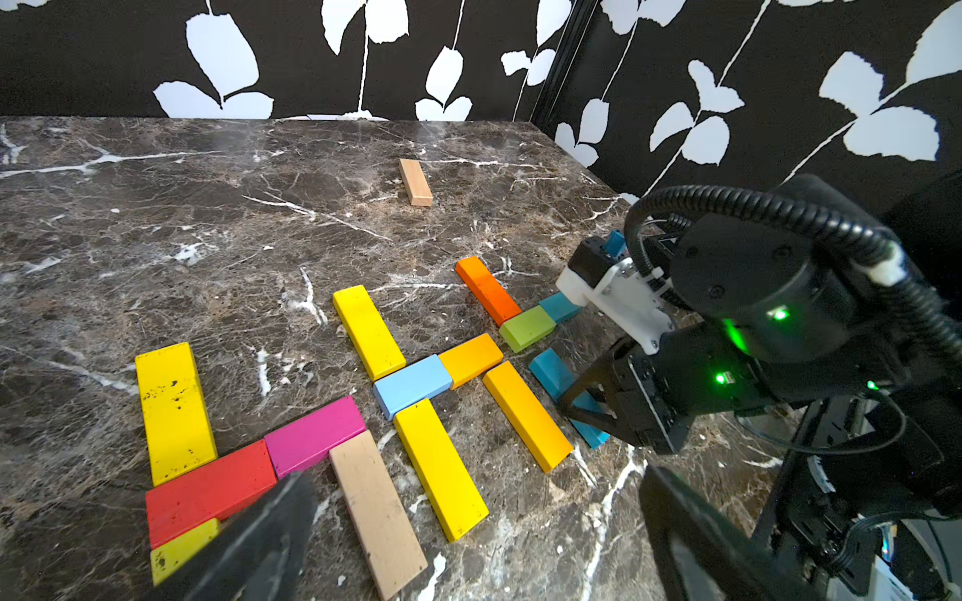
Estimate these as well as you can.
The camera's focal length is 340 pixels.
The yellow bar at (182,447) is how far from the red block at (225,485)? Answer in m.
Estimated: 0.036 meters.
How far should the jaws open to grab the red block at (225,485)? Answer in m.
The red block at (225,485): about 0.032 meters.
